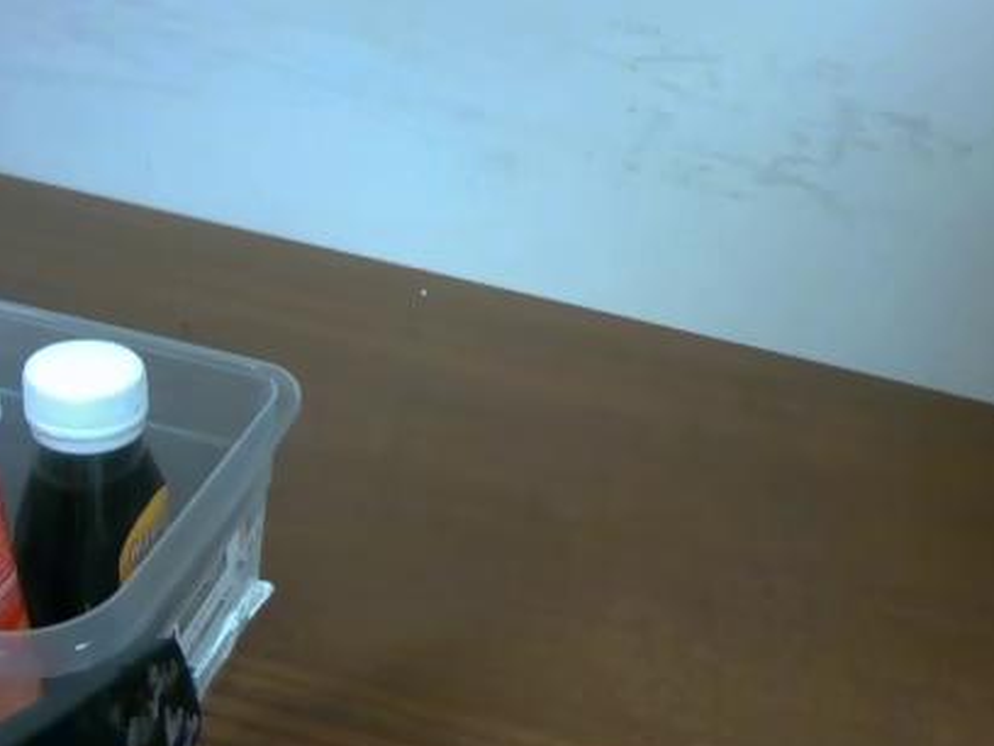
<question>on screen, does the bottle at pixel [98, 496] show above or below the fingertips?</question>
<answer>above</answer>
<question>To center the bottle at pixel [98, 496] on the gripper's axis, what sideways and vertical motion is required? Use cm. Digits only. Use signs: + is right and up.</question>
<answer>[-13.8, -5.0]</answer>
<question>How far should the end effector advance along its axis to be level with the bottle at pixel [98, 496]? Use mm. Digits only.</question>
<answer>120</answer>
